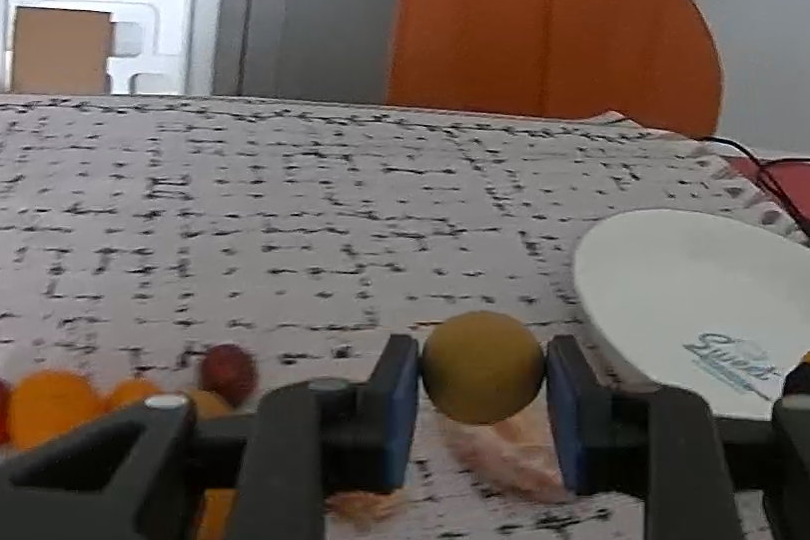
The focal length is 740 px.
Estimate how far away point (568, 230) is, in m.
0.477
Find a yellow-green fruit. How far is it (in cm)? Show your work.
Position in the image: (480, 359)
Opposite edges: (483, 311), (483, 424)
Size in pixels = 424 − 311 = 113 px
Actual size ≈ 2.3 cm
Distance from the camera = focal length × actual size / size in pixels = 740 × 2.3 / 113 = 15.1 cm
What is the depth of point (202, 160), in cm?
45.9
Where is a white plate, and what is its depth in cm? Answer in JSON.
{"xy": [707, 305], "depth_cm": 41.8}
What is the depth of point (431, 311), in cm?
36.8
